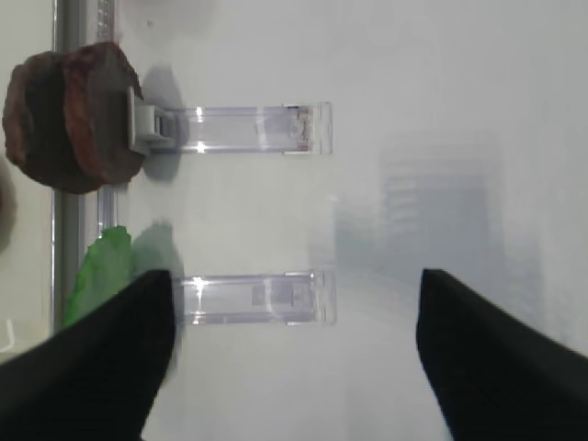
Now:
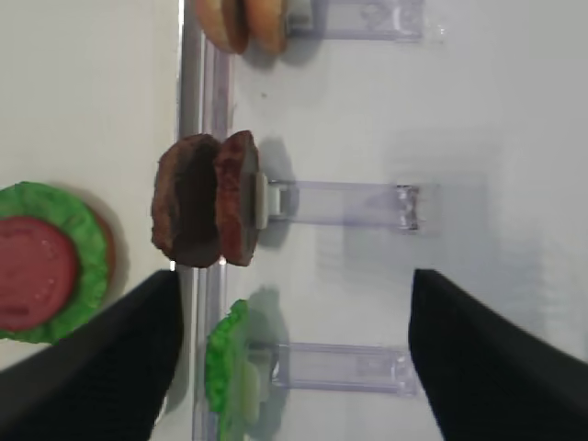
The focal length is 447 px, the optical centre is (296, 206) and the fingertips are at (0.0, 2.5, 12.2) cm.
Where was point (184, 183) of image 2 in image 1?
[40, 95]
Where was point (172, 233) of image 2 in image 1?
[24, 146]
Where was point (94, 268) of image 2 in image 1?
out of view
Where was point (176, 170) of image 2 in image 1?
[27, 78]
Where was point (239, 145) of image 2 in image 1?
[94, 50]
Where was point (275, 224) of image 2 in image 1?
[165, 156]
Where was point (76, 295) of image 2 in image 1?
out of view
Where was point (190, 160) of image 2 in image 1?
[48, 72]
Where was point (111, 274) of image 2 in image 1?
out of view
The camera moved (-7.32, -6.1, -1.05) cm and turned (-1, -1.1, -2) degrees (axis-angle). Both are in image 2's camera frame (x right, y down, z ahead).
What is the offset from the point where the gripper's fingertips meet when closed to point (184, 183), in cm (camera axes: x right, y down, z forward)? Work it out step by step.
Same point in image 1: (40, 95)
Lens distortion: small
Corrected for the turn = (40, 95) rotated by (1, 1.1, 2) degrees = (54, 79)
Parallax in x = 54 - 184 = -130 px
Pixels from centre = 54 - 296 = -242 px
Depth = (focal length * move right - pixels from centre * move ahead) / parallax = (447 * (-7.32) - (-242) * (-1.05)) / (-130) = (-3272.04 - 254.1) / (-130) = -3526.14 / (-130) = 27.1 cm
Right of the camera = (x - centre x) * depth / focal length = (184 - 296) * 27.1 / 447 = -6.8 cm
Down from the camera = (y - centre y) * depth / focal length = (183 - 206) * 27.1 / 447 = -1.4 cm
From the fingertips = (right, down, depth) - fingertips = (-6.8, -1.4, 27.1) - (0.0, 2.5, 12.2) = (-6.8, -3.9, 14.9) cm
Is that point where the fingertips would close? no
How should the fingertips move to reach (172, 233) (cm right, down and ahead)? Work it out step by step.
Same point in image 1: (24, 146)
Lens distortion: small
Corrected for the turn = (24, 146) rotated by (1, 1.1, 2) degrees = (37, 130)
Parallax in x = 37 - 172 = -135 px
Pixels from centre = 37 - 296 = -259 px
Depth = (focal length * move right - pixels from centre * move ahead) / parallax = (447 * (-7.32) - (-259) * (-1.05)) / (-135) = (-3272.04 - 271.95) / (-135) = -3543.99 / (-135) = 26.3 cm
Right of the camera = (x - centre x) * depth / focal length = (172 - 296) * 26.3 / 447 = -7.3 cm
Down from the camera = (y - centre y) * depth / focal length = (233 - 206) * 26.3 / 447 = 1.6 cm
From the fingertips = (right, down, depth) - fingertips = (-7.3, 1.6, 26.3) - (0.0, 2.5, 12.2) = (-7.3, -0.9, 14.1) cm
Is that point where the fingertips would close? no
